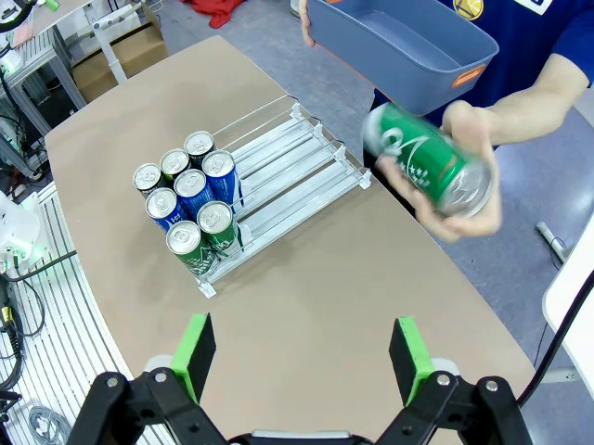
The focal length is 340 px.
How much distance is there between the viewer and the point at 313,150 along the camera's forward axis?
676mm

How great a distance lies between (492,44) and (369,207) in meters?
0.372

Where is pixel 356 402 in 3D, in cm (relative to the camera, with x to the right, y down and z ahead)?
(9.8, 28.1, 48.9)

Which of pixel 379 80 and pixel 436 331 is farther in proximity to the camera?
pixel 436 331

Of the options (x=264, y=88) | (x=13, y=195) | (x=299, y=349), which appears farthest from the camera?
(x=13, y=195)

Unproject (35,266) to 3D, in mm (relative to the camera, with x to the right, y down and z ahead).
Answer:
(-711, 98, 709)

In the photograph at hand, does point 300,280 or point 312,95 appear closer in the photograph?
point 300,280

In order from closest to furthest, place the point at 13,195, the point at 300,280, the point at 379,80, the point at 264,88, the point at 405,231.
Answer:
the point at 379,80 < the point at 300,280 < the point at 405,231 < the point at 264,88 < the point at 13,195

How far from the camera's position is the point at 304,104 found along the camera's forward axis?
1.874 meters

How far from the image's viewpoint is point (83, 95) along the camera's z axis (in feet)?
5.344

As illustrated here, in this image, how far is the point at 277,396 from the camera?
0.495 metres

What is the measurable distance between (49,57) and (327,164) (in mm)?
1625

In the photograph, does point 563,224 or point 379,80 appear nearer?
point 379,80

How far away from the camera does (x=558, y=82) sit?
0.374 meters

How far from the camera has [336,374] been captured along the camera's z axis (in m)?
0.509

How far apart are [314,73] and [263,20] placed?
75.3cm

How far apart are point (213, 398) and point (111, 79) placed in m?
1.951

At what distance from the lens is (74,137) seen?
716 millimetres

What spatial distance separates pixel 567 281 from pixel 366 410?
0.534 metres

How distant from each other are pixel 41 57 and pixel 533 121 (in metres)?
1.970

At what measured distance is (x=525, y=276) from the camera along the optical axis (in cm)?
147.2

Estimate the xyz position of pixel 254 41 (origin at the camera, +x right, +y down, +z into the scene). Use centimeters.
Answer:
(-29.9, -134.8, 210.0)

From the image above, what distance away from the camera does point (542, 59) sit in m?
0.403
